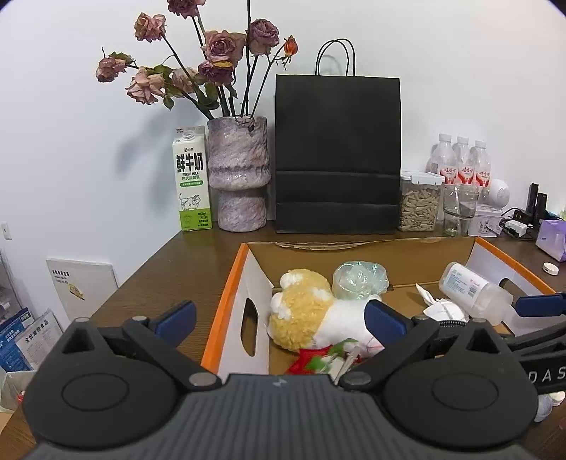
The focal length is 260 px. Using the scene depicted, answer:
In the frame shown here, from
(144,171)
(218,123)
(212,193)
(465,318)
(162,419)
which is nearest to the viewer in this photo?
(162,419)

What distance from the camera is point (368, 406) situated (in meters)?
0.05

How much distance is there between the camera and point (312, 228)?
538mm

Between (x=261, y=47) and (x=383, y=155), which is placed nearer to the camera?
(x=261, y=47)

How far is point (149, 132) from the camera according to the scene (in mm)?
605

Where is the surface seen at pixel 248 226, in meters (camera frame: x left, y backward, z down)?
(0.068, -0.558, -0.022)

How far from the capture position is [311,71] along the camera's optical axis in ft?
1.72

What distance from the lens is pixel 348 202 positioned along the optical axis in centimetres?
51.7

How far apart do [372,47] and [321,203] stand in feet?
1.36

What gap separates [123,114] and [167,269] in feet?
1.67

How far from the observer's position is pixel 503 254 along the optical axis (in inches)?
9.68

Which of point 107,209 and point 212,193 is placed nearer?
point 212,193

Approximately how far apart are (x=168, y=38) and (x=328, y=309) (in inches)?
28.96

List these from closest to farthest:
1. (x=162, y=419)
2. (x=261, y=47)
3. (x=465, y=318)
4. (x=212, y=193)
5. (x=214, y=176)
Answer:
(x=162, y=419) → (x=465, y=318) → (x=261, y=47) → (x=214, y=176) → (x=212, y=193)

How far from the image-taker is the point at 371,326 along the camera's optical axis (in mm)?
126

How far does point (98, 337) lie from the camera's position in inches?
2.76

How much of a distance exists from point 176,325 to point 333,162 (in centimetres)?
45.2

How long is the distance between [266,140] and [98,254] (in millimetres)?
694

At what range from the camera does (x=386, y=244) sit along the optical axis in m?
0.31

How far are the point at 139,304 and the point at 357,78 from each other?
539 millimetres

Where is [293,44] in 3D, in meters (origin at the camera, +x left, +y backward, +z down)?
(-0.020, -0.338, -0.305)

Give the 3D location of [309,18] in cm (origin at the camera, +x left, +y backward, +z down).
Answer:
(-6.9, -47.2, -52.4)

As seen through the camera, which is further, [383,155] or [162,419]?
[383,155]
